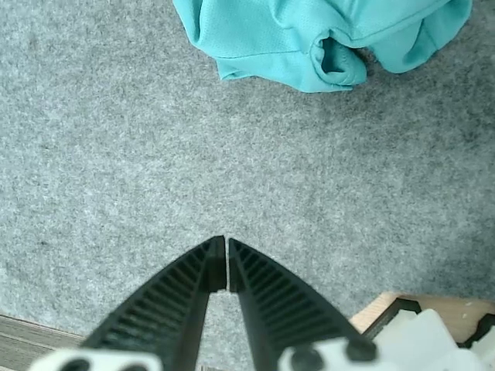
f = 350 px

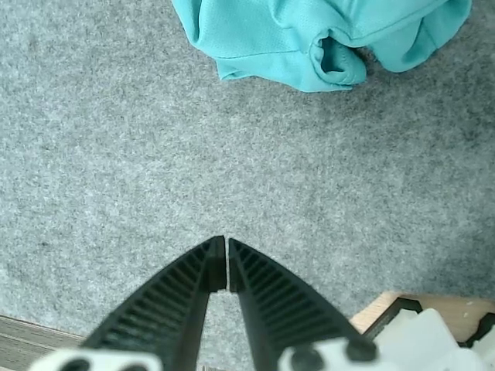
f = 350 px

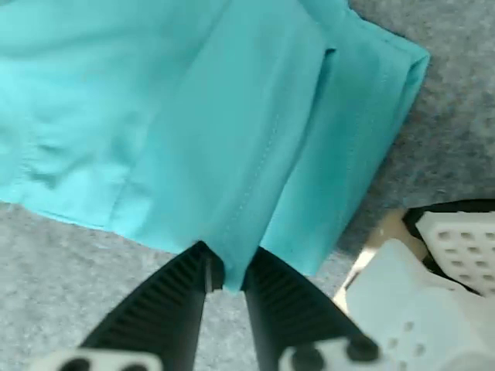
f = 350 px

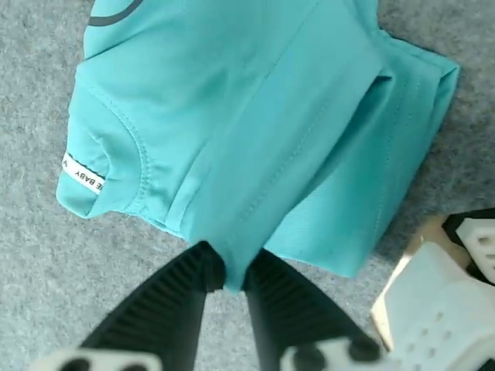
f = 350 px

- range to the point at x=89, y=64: 18.8 cm
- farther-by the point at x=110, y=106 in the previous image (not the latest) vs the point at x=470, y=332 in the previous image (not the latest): 8.8 cm
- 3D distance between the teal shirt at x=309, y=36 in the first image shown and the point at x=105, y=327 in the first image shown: 16.0 cm
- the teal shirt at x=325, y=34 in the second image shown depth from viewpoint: 17.7 cm
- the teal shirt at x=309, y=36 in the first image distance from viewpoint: 18.0 cm
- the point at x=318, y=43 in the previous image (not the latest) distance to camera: 15.3 cm
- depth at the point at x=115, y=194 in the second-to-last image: 19.3 cm
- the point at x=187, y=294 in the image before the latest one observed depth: 10.1 cm
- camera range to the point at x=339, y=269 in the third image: 19.9 cm
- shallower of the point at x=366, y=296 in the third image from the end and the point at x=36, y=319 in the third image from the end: The point at x=366, y=296 in the third image from the end
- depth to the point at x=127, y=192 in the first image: 26.7 cm
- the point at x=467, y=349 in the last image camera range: 10.1 cm
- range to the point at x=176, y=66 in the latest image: 18.3 cm
